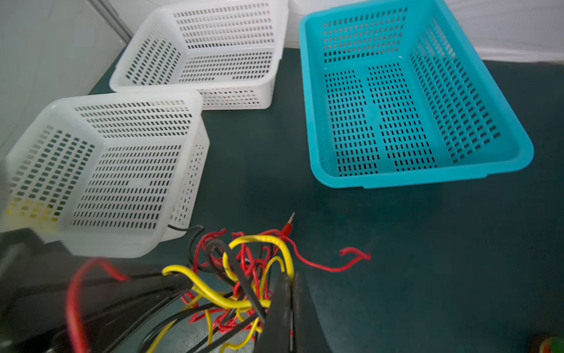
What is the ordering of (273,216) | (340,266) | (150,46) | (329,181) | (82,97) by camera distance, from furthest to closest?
(150,46) → (82,97) → (273,216) → (340,266) → (329,181)

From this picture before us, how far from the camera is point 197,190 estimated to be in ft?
1.253

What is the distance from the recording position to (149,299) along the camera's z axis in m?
0.126

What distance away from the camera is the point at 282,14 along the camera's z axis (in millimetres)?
413

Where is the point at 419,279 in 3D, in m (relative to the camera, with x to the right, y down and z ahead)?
(0.183, 0.145, 0.282)

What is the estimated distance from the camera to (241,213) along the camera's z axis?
359 mm

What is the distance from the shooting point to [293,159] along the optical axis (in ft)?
1.272

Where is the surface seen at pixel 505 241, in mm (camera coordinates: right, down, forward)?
(308, 97, 285)

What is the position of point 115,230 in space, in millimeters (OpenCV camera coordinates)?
(-332, 105, 373)

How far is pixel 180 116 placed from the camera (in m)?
0.394

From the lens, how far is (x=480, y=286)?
269 mm

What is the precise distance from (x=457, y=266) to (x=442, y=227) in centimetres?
5.1

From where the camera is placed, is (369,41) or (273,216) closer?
(273,216)

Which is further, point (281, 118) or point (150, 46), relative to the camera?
point (150, 46)

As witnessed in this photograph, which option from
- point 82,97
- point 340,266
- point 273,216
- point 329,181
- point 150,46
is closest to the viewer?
point 329,181

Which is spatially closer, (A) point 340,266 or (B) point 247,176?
(A) point 340,266

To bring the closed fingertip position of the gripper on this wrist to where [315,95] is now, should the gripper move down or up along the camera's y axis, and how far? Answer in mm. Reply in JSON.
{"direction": "up", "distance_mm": 172}

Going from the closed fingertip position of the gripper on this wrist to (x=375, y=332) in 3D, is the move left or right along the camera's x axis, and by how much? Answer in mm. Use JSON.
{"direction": "right", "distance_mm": 114}

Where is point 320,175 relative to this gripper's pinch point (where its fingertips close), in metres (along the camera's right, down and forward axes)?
(0.039, -0.045, 0.160)

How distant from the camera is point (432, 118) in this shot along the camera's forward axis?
366mm

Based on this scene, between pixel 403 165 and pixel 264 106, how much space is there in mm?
294

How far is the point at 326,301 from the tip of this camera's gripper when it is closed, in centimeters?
23.7

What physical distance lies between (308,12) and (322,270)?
0.509m

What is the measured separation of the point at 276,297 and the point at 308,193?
11.11 inches

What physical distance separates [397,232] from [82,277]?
1.148 feet

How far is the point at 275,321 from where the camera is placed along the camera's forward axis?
0.066m

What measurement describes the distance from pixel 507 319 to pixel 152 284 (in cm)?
40.0
